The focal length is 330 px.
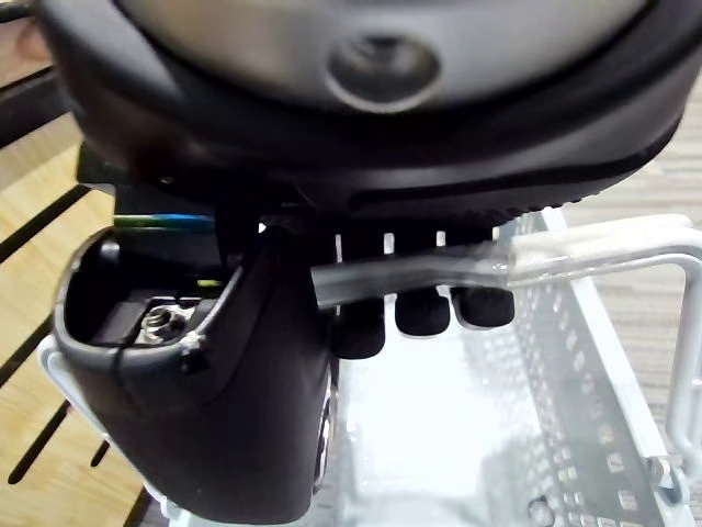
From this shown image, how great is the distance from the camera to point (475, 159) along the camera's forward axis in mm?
54

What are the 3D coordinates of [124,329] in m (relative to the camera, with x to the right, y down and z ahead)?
(-0.043, 0.011, 0.061)

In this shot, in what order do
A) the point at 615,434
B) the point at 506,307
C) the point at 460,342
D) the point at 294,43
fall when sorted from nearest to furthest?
the point at 294,43 → the point at 506,307 → the point at 615,434 → the point at 460,342

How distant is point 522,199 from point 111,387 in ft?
0.266

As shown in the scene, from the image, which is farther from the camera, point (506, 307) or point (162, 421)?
point (506, 307)

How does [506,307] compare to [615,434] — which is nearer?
[506,307]

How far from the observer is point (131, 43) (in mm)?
44

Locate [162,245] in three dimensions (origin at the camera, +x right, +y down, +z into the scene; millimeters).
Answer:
(-39, -5, 67)

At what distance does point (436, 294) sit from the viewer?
107 mm

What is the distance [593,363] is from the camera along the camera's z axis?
0.187m

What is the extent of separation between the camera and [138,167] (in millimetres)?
59

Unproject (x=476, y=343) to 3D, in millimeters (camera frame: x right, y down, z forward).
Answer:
(129, 80, 357)

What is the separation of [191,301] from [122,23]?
0.045 metres

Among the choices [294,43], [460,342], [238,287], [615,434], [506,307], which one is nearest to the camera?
[294,43]

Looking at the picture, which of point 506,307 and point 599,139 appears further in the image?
point 506,307

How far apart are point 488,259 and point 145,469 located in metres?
0.093

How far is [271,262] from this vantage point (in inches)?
2.86

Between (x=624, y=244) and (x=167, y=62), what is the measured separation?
115mm

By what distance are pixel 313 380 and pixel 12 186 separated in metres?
0.487

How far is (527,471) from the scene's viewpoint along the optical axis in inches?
11.04

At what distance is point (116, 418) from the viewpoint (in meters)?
0.058

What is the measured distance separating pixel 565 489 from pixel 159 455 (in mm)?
292

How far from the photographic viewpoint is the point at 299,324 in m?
0.082
